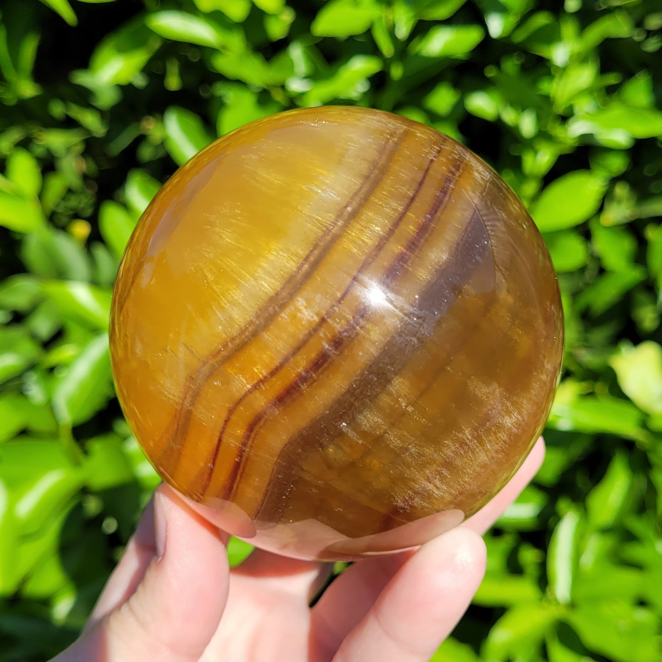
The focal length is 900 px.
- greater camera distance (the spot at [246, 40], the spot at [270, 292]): the spot at [246, 40]
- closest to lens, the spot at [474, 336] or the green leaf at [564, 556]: the spot at [474, 336]
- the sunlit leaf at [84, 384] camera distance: 35.2 cm
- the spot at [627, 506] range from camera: 38.0 cm
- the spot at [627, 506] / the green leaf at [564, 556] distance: 3.4 cm
